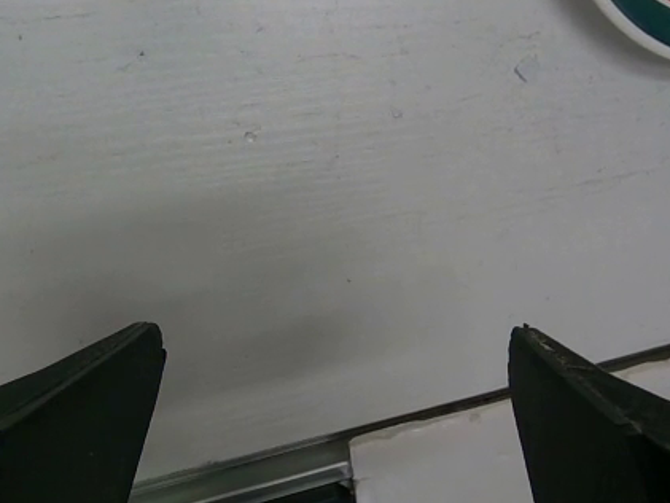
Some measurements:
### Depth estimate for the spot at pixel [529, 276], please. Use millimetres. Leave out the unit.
269

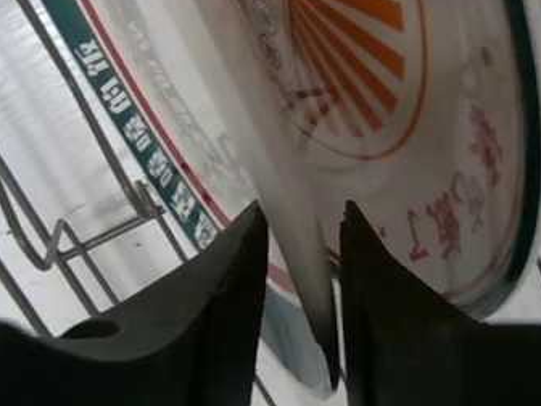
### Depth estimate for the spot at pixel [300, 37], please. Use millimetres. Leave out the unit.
146

